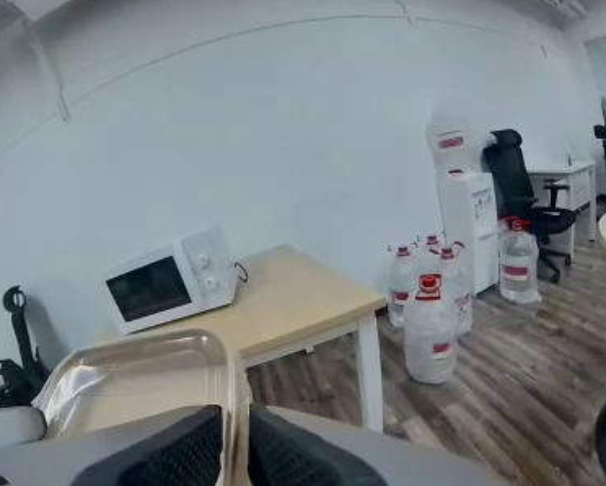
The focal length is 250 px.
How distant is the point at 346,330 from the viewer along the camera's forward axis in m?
0.605

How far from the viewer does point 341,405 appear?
46.23 inches

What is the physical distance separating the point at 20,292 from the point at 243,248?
5.519 feet

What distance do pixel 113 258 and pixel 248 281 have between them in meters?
1.072

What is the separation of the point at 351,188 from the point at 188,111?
1.174m

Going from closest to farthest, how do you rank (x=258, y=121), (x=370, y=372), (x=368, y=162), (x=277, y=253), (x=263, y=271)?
(x=370, y=372), (x=263, y=271), (x=277, y=253), (x=258, y=121), (x=368, y=162)

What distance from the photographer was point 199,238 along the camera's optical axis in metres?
0.692

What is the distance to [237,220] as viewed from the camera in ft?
5.086

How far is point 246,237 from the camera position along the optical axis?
1.579 metres

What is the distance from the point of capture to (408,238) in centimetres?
188.3

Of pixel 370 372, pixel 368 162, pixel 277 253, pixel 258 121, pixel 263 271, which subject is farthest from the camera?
pixel 368 162

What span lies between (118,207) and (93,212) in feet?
0.611

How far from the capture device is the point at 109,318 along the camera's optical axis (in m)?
1.342

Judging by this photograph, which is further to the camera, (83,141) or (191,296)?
(83,141)

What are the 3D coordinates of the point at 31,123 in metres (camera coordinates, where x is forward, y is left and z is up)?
(1.029, 1.802, 0.982)

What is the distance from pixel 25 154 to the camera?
1.034 meters

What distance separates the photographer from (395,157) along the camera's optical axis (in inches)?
72.20

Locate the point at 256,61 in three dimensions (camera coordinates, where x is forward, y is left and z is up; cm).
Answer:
(149.2, 23.6, 121.9)

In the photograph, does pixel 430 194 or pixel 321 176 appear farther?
pixel 430 194

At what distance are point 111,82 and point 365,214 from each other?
1955 millimetres

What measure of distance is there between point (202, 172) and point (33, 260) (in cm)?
144.7

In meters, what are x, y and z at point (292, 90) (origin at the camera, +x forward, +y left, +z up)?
(1.579, 0.026, 1.010)

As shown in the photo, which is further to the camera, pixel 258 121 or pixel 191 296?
pixel 258 121
